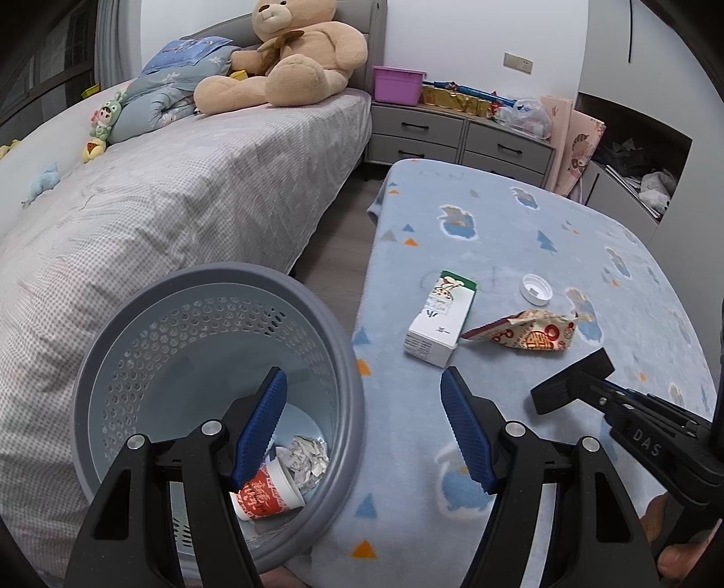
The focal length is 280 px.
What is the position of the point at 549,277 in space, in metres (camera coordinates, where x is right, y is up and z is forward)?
(0.235, 0.039, 0.294)

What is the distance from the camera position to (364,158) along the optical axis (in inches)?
50.21

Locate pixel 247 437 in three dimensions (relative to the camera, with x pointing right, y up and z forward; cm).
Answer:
(-3.5, -3.9, 7.2)

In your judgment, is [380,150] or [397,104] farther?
[380,150]

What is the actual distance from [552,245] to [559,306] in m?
0.139

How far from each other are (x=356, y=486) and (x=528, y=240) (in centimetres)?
37.5

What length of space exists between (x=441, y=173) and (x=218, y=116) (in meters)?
0.792

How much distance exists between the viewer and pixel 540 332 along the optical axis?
21.4 centimetres

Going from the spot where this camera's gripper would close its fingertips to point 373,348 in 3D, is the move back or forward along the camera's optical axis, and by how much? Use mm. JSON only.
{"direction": "forward", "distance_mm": 90}

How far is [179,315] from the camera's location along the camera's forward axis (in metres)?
0.250

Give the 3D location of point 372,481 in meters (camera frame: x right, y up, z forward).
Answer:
(0.006, -0.110, 0.155)

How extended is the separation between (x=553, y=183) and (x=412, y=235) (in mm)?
1294

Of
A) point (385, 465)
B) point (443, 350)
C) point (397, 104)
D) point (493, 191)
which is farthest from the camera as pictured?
point (397, 104)

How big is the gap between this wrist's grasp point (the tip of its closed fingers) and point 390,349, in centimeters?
9.3

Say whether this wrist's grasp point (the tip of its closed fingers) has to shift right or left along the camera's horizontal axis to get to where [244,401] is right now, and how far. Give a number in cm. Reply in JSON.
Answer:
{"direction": "left", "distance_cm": 4.2}

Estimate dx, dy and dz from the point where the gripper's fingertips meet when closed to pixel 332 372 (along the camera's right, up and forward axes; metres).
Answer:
(-0.021, -0.009, 0.058)

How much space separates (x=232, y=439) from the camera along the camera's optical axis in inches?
2.80

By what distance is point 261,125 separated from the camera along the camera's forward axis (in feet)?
1.646

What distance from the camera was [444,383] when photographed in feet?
0.370

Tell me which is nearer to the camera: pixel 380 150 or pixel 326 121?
pixel 326 121

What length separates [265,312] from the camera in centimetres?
25.6

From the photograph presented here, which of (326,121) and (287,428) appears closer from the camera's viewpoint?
(287,428)

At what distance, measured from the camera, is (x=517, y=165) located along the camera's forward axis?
42.97 inches

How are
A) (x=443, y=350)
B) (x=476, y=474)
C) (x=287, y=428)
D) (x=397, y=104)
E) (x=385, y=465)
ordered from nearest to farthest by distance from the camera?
1. (x=476, y=474)
2. (x=385, y=465)
3. (x=443, y=350)
4. (x=287, y=428)
5. (x=397, y=104)

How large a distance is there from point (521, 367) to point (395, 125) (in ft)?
4.216

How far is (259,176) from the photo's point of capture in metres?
0.486

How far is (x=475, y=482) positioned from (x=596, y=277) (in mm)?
355
